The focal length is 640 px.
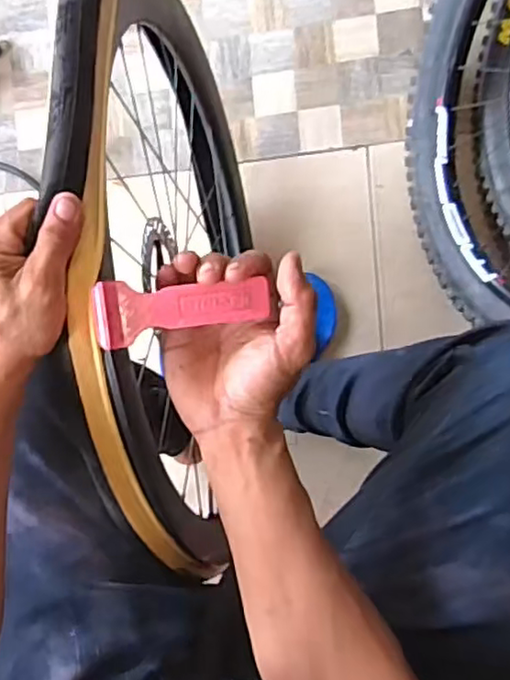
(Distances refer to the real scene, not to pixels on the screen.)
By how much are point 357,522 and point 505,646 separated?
135mm

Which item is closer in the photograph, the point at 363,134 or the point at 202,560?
the point at 202,560

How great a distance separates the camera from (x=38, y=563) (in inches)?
19.00

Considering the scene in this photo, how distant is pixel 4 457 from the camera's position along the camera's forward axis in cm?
41.6

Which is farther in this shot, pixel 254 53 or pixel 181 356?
pixel 254 53

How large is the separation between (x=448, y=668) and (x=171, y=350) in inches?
12.52

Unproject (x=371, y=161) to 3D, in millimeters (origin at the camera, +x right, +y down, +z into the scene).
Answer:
(173, -274, 1059)

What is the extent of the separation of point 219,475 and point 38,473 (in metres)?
0.17

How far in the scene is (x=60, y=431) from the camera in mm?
526

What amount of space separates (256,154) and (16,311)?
29.14 inches

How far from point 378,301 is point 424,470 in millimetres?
544

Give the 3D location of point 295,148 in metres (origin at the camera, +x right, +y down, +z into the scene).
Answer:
(0.058, -0.302, 1.062)

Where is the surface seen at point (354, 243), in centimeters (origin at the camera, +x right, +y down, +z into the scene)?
(15.1, -14.9, 106.3)

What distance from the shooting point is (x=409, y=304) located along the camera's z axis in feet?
3.37

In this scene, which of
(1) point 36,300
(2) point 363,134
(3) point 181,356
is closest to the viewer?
(1) point 36,300

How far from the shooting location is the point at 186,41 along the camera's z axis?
0.76 metres

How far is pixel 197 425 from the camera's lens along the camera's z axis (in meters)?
0.45

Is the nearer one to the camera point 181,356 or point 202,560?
point 181,356

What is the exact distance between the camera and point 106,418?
0.45 meters

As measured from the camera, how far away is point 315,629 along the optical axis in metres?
0.41

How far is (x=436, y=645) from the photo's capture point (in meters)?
0.49

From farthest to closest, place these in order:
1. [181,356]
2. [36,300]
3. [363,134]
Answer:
[363,134]
[181,356]
[36,300]

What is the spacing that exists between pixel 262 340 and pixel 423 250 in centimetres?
64.3
